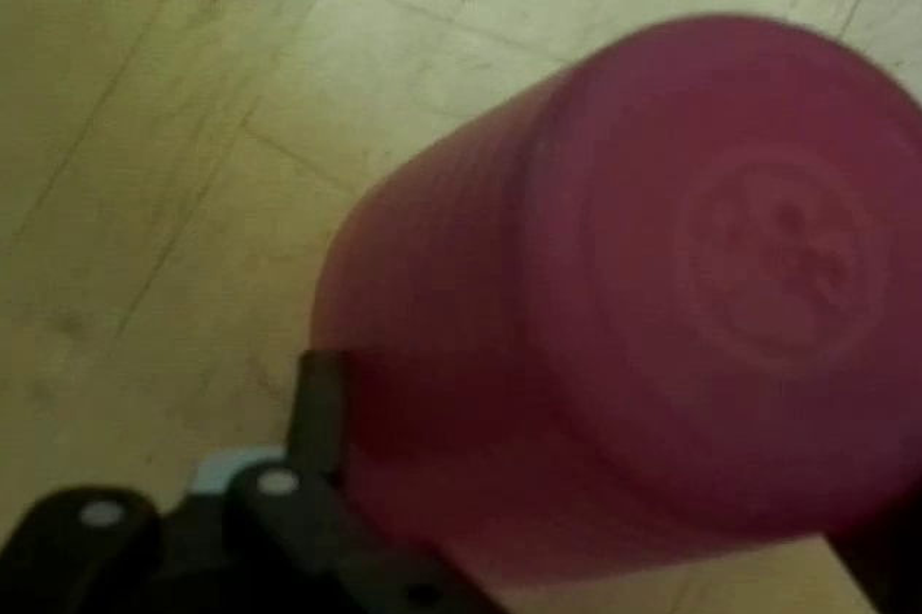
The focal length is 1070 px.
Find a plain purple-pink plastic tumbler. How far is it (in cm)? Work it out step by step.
Pixel: (657, 286)
Endpoints: (601, 52), (700, 554)
Apparent span = sqrt((700 - 601)^2 + (554 - 52)^2) = 512 px
Actual span: about 5.9 cm
Distance from the camera = focal length * actual span / apparent span = 1070 * 5.9 / 512 = 12.3 cm
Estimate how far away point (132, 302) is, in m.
0.189
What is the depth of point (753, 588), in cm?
20.7
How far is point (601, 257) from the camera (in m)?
0.115
